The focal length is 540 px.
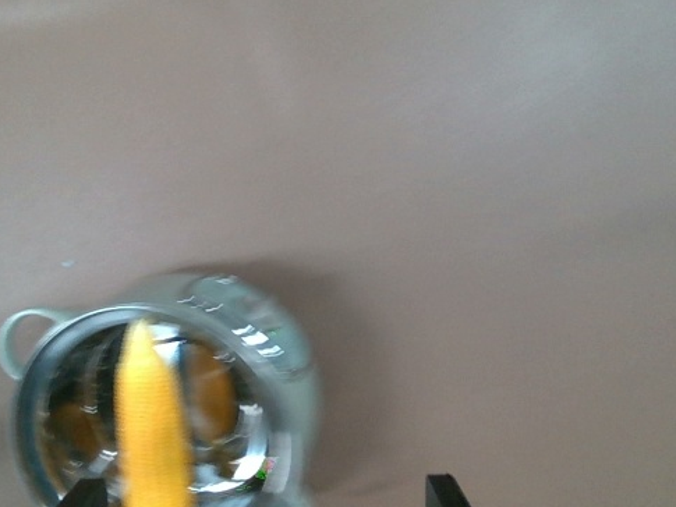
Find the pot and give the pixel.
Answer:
[287,390]

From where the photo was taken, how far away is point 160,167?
1.675 ft

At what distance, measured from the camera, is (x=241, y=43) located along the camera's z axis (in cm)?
49.1

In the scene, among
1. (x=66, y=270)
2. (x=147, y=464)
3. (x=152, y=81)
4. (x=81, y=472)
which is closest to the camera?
(x=147, y=464)

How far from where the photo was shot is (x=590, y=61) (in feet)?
1.57

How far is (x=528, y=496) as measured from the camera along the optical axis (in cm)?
54.0

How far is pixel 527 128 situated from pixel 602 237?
4.70 inches

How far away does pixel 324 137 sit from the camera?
19.66 inches

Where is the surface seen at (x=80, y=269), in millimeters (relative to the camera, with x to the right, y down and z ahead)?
(-262, 16, 531)

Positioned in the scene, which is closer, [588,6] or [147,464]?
[147,464]

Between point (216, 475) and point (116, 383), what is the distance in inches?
4.75

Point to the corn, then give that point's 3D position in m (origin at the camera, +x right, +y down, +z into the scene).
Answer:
[152,431], at (-0.144, 0.138, 0.402)

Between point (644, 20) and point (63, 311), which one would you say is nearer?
point (644, 20)

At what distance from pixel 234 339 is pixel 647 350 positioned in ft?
1.25

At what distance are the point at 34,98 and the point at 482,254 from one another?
0.45 metres

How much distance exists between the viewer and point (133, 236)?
0.52 metres

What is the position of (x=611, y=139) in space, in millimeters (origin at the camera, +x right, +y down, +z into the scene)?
(236, -98, 486)

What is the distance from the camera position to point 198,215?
0.52 meters

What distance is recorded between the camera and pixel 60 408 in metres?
0.44
